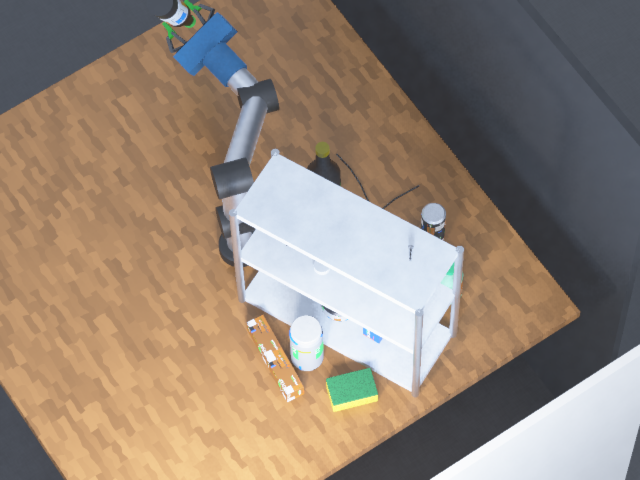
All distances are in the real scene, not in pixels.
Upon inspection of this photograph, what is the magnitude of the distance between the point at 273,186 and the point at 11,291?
0.72m

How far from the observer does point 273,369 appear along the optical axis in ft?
17.24

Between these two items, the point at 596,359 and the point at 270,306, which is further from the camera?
the point at 596,359

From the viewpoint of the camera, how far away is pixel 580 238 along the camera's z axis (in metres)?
5.47

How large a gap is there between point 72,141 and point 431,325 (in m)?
1.00

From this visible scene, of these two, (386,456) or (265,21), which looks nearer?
(265,21)

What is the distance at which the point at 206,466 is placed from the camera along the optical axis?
5.20 m

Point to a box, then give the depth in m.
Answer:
(275,358), 5.265 m

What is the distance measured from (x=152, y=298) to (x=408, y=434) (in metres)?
1.10

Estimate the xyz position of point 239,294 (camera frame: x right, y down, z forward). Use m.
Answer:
(-0.176, 0.119, 5.333)

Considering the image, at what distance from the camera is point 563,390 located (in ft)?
20.25

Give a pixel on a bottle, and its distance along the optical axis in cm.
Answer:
[172, 12], 529.7 cm

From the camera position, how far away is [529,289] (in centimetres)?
537.3

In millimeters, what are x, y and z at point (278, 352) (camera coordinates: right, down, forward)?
(-90, 243, 5272)

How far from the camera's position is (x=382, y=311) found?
5.12 m

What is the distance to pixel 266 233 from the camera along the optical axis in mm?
4995

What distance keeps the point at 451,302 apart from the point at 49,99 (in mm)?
1054

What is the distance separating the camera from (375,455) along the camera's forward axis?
6202 mm

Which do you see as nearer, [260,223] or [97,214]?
[260,223]
